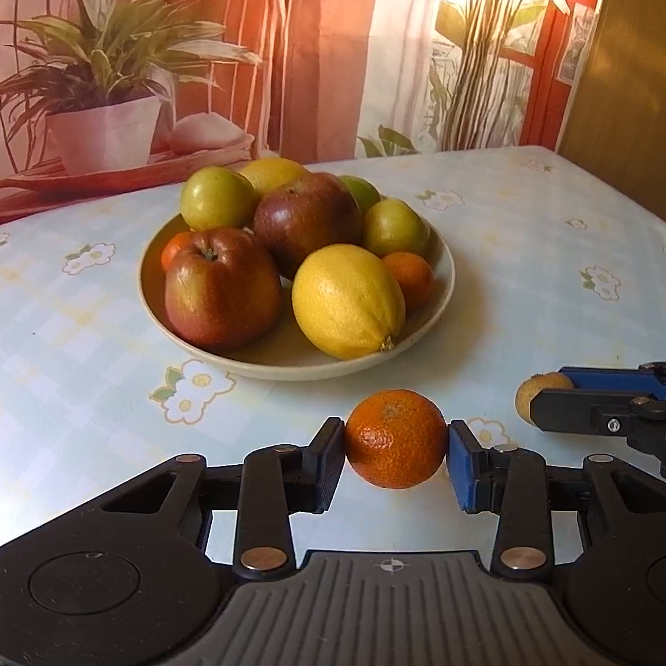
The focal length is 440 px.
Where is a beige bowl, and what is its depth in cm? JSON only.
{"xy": [282, 354], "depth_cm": 22.8}
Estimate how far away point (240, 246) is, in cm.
20.2
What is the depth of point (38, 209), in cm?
39.7
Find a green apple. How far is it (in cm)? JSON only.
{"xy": [216, 197], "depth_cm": 23.7}
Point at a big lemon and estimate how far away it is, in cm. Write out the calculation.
Pixel: (347, 299)
Edge pixels: (334, 244), (361, 356)
Span in the image = sqrt((361 - 334)**2 + (356 - 244)**2) = 115 px
Physical span ~ 5.6 cm
Depth = focal length * physical span / span in the image = 440 * 5.6 / 115 = 21.4 cm
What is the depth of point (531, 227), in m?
0.38
